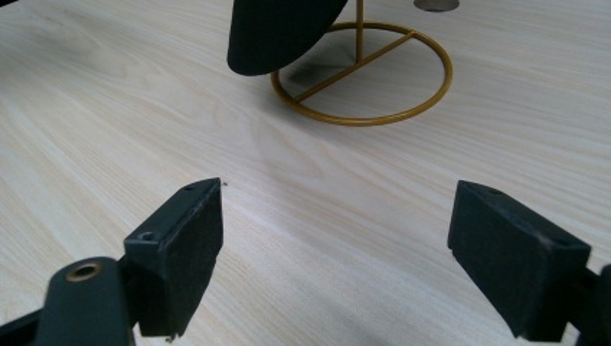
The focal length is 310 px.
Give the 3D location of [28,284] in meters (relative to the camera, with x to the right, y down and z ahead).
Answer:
(-0.158, 0.064, 0.178)

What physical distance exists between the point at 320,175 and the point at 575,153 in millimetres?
166

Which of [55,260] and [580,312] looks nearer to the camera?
[580,312]

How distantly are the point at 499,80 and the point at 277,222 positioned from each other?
8.56 inches

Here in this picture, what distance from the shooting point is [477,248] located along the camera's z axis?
3.41 inches

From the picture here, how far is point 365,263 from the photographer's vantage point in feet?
0.553

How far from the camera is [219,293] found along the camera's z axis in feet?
0.542

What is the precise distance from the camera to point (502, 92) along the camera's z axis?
0.246m

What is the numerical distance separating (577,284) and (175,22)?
440 millimetres

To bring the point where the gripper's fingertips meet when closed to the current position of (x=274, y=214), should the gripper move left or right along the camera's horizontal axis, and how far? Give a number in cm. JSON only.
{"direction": "left", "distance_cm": 2.8}

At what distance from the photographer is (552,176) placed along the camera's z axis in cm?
19.3

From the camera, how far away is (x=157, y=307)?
6.5 cm

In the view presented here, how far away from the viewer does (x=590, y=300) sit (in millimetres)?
62

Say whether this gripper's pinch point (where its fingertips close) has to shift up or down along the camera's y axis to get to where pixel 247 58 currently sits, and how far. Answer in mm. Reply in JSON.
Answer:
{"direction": "up", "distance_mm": 74}

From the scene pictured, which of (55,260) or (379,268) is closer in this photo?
(379,268)

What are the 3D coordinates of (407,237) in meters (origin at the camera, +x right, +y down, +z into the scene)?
(0.057, 0.036, 0.176)

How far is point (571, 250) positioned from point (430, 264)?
0.352 ft

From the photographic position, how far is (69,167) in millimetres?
237

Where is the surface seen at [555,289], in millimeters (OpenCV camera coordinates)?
(53, 25, 66)

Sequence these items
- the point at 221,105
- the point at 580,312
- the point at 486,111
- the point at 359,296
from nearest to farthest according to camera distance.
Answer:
the point at 580,312, the point at 359,296, the point at 486,111, the point at 221,105

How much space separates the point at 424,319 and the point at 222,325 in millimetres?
98

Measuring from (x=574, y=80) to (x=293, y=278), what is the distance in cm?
26.9

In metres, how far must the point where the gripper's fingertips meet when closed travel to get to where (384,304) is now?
0.078

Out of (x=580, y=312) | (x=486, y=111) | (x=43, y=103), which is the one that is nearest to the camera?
(x=580, y=312)

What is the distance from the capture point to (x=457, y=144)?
216 mm

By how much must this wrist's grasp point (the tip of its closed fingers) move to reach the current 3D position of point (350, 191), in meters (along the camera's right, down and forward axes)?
(0.020, 0.005, 0.087)
